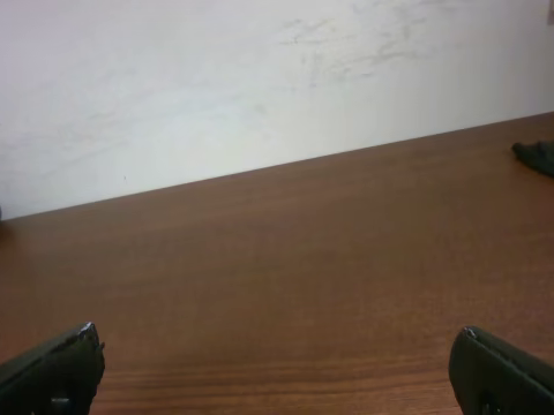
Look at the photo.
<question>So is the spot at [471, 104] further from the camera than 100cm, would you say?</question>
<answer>no</answer>
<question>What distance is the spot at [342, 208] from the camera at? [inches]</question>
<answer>18.6in</answer>
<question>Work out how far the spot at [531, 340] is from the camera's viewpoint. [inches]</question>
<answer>10.3in</answer>
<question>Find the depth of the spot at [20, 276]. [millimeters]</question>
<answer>515mm</answer>
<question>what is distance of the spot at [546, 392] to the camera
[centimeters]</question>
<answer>6.3cm</answer>
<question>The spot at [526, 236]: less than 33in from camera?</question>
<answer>yes</answer>
